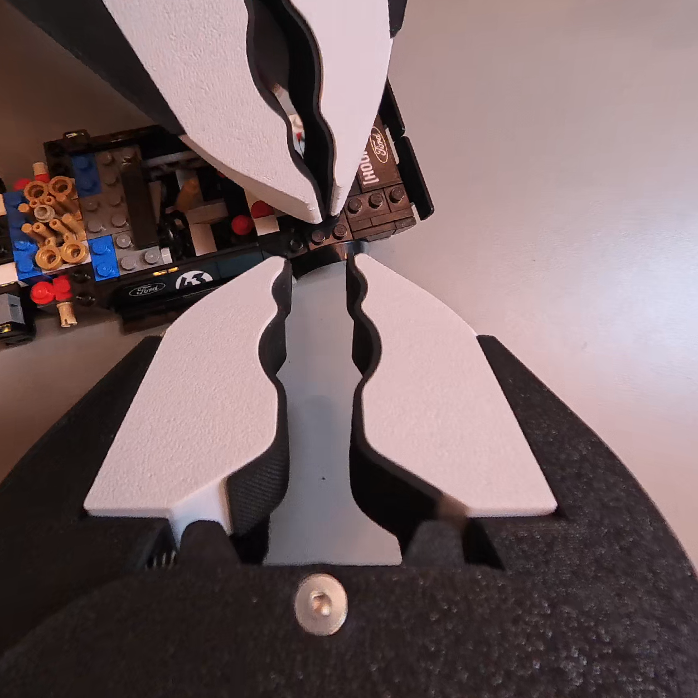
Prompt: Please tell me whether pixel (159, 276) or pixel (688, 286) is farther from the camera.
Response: pixel (688, 286)

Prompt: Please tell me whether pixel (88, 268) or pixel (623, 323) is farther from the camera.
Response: pixel (623, 323)

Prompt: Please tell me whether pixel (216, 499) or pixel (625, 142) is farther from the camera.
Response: pixel (625, 142)

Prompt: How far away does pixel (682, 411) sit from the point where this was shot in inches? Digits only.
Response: 7.6

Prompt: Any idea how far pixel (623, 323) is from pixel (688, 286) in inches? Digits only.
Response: 1.4

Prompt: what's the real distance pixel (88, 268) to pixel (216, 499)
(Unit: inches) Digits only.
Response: 4.5

